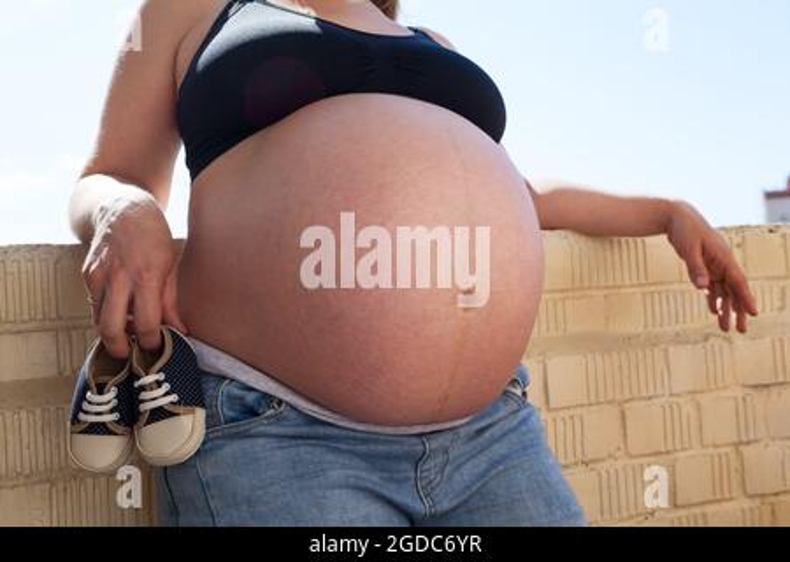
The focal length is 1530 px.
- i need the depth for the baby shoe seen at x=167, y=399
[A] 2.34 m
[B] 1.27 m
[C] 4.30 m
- B
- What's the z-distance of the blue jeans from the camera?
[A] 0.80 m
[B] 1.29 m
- B
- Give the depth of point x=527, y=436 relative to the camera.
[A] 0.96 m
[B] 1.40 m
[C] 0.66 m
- B
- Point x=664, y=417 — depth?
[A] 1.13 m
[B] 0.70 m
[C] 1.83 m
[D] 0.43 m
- C
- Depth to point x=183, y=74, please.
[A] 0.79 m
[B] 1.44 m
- B
